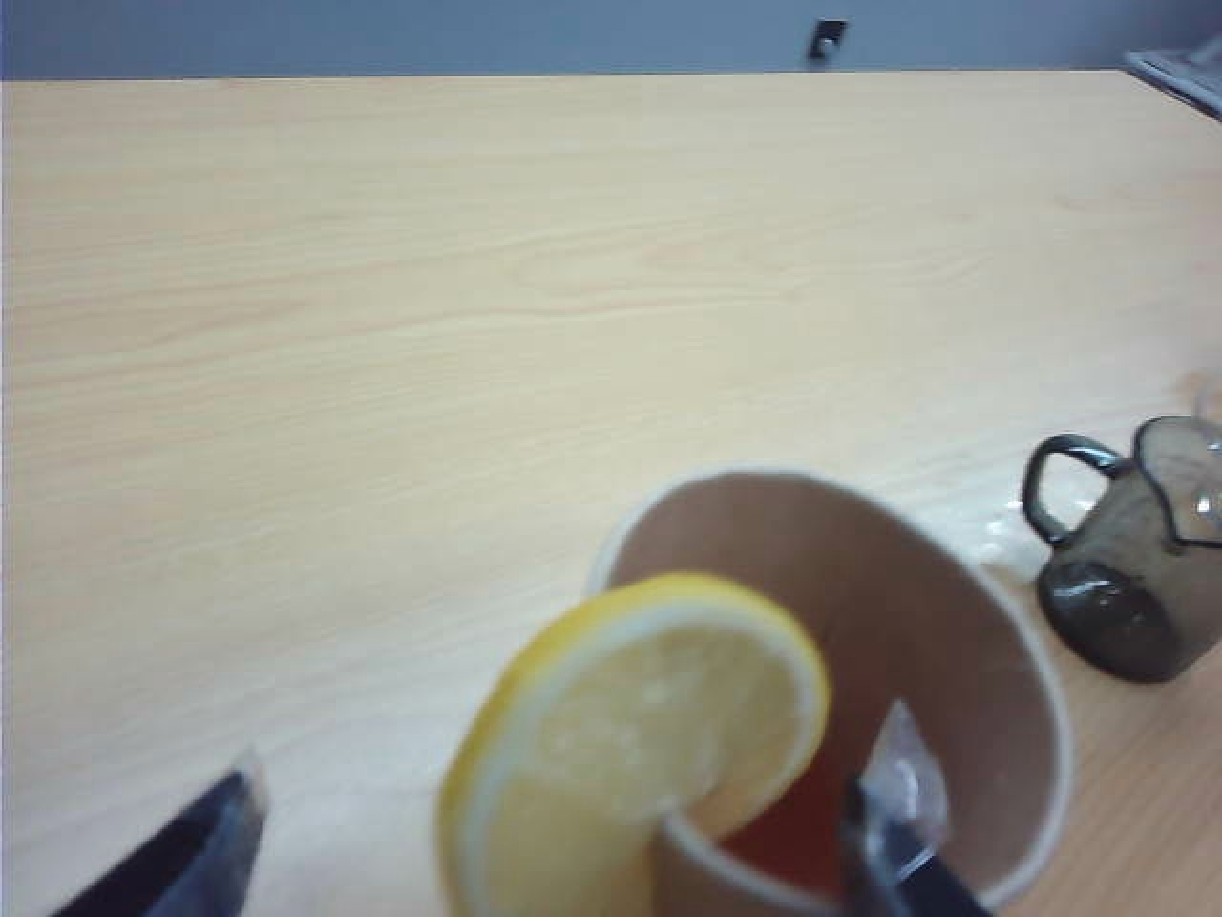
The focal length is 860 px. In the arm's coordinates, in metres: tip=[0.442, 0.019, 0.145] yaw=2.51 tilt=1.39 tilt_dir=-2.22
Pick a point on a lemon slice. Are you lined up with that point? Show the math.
Lemon slice: at (631, 744)
Going straight down, the gripper lands at: (540, 826)
Error right in the picture ≈ 0.010 m
Error up in the picture ≈ 0.010 m
Picture right, in the arm's axes = (cos(yaw), sin(yaw)) = (cos(2.51), sin(2.51)) = (-0.807, 0.590)
Picture up, in the arm's axes = (-sin(yaw), cos(yaw)) = (-0.590, -0.807)
Move = error right × picture right + error up × picture up = 0.010 × (-0.807, 0.590) + 0.010 × (-0.590, -0.807) = (-0.014, -0.002) m
New position = tip + move = (0.442, 0.019) + (-0.014, -0.002) = (0.428, 0.017) m
Length of the move = √((-0.014)² + (-0.002)²) = 0.014 m
Lined up (within 0.02 m)? 0.014 < 0.02, so yes
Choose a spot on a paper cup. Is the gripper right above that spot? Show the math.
Paper cup: at (957, 652)
Going straight down, the gripper lands at: (540, 826)
Error right in the picture ≈ 0.069 m
Error up in the picture ≈ 0.045 m
Picture right, in the arm's axes = (cos(yaw), sin(yaw)) = (cos(2.51), sin(2.51)) = (-0.807, 0.590)
Picture up, in the arm's axes = (-sin(yaw), cos(yaw)) = (-0.590, -0.807)
Move = error right × picture right + error up × picture up = 0.069 × (-0.807, 0.590) + 0.045 × (-0.590, -0.807) = (-0.082, 0.004) m
New position = tip + move = (0.442, 0.019) + (-0.082, 0.004) = (0.360, 0.023) m
Length of the move = √((-0.082)² + 0.004²) = 0.082 m
Lined up (within 0.02 m)? 0.082 ≥ 0.02, so no
